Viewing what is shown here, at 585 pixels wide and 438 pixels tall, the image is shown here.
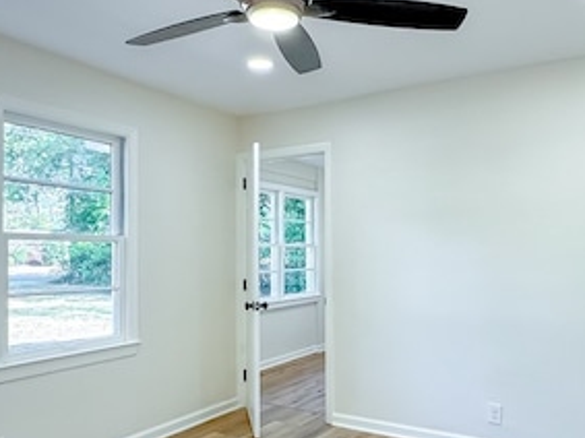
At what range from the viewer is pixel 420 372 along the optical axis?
12.2ft

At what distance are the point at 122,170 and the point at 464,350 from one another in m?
2.63

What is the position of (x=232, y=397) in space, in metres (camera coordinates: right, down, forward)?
(-0.51, 1.54, 4.51)

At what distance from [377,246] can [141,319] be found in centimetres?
177

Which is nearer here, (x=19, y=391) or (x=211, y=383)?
(x=19, y=391)

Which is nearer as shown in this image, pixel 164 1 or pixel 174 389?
pixel 164 1

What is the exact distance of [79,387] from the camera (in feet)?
10.8

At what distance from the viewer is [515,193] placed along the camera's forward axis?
345cm

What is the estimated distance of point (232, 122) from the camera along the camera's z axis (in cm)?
467

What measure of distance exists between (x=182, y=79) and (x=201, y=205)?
1020 millimetres

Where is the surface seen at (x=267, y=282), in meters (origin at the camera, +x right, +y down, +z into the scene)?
(-0.29, 0.78, 6.46)

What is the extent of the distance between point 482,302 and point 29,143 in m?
2.99

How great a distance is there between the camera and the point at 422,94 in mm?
3840

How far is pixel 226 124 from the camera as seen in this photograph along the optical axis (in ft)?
15.1

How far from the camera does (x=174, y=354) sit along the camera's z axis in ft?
13.1

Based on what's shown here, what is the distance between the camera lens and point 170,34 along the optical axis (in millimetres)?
2203

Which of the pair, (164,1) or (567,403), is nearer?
(164,1)

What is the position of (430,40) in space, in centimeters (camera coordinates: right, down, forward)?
(76, -97, 301)

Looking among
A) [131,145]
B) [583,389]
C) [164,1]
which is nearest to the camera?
[164,1]

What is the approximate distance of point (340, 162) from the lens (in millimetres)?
4151

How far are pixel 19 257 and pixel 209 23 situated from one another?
192 centimetres

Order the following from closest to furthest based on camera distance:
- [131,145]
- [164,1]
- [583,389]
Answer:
[164,1] → [583,389] → [131,145]

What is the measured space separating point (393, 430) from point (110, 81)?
3.11 meters
